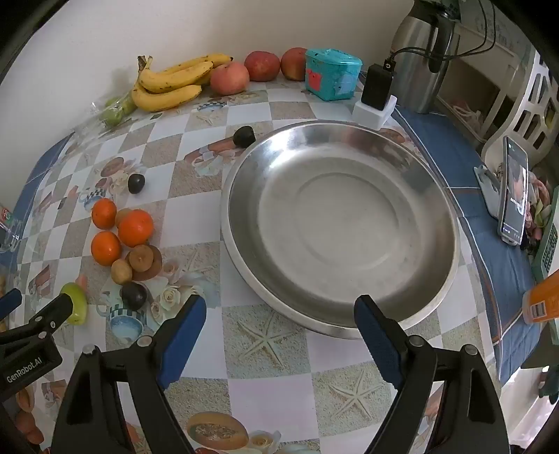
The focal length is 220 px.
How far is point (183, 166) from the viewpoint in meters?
0.24

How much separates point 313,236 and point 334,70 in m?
0.28

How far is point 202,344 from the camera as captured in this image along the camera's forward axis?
0.507 ft

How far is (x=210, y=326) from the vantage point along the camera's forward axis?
0.16 m

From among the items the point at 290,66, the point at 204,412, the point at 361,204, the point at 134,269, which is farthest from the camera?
the point at 290,66

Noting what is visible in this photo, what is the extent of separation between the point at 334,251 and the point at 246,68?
355 millimetres

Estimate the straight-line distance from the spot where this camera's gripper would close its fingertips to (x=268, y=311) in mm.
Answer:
45

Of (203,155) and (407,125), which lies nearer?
(203,155)

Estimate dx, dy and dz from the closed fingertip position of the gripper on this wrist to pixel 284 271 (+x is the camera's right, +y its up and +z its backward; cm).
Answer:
(0.4, 1.0, -5.2)

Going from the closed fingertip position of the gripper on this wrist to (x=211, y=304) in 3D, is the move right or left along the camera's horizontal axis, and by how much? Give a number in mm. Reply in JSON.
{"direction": "left", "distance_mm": 58}

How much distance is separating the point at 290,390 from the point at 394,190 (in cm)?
23.1

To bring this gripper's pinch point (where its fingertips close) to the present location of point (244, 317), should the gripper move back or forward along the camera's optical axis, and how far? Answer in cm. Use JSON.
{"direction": "forward", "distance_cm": 3.7}

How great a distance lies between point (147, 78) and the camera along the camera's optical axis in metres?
0.27

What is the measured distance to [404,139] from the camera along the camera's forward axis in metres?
0.27

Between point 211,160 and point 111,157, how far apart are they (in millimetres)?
211

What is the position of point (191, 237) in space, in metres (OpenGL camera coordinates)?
(-0.085, 0.003, -0.199)

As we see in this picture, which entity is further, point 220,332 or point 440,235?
point 440,235

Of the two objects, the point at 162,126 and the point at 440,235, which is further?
the point at 162,126

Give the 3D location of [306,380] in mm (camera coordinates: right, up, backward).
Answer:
(22, -111, -142)

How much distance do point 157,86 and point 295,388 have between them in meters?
0.49

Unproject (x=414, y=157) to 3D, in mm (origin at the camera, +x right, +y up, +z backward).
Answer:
(163, 99, -205)

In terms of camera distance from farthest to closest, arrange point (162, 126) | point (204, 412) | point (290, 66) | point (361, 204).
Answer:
point (290, 66) → point (162, 126) → point (361, 204) → point (204, 412)

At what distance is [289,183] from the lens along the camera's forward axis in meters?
0.22

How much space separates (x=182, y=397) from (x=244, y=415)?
2.17 inches

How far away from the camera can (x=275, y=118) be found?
0.28m

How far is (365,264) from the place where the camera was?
18.4cm

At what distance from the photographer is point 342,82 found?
0.897 feet
